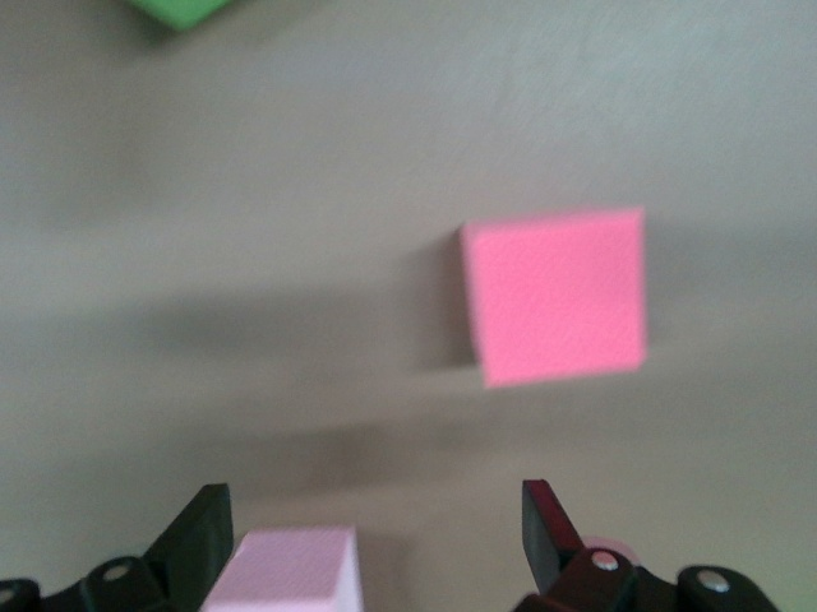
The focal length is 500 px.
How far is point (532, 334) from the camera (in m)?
0.188
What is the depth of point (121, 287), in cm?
24.8
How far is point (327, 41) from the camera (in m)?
0.219
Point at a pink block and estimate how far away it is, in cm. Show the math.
Location: (554, 281)
Opposite edges: (469, 306), (643, 289)
Span in the image = √((643 - 469)² + (306 - 289)²) = 175 px
Physical span ≈ 6.5 cm
Depth = focal length · physical span / span in the image = 500 · 6.5 / 175 = 18.6 cm
